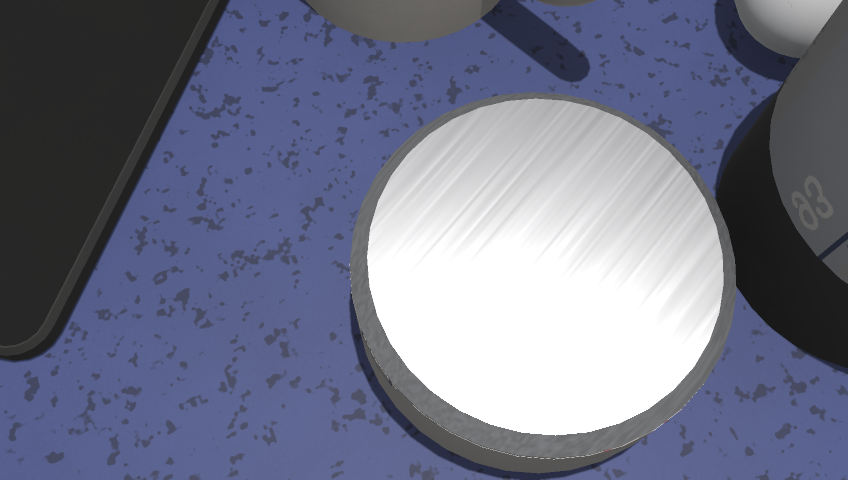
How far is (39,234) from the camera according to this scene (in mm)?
229

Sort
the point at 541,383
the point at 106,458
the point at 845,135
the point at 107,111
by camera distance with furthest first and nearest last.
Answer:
the point at 107,111 > the point at 106,458 > the point at 541,383 > the point at 845,135

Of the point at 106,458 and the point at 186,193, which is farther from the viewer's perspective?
the point at 186,193

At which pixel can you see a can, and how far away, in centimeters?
(540, 281), 19.7 centimeters

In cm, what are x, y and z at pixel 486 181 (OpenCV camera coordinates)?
(1.4, -1.3, 20.5)

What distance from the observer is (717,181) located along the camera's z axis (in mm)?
244

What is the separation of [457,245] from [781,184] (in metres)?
0.071

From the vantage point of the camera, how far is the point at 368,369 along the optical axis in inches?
8.88

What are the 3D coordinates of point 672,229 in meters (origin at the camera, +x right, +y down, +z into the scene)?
(0.054, -0.002, 0.201)

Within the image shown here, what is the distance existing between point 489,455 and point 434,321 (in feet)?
0.104

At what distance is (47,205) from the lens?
0.232 m

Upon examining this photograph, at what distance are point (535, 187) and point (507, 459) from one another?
0.059 metres

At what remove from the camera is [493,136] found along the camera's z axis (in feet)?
0.686

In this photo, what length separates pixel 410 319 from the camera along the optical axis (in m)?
0.194

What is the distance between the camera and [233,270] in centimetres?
23.4

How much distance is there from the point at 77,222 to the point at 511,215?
0.359 feet

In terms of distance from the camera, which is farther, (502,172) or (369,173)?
(369,173)

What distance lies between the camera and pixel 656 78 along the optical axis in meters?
0.255
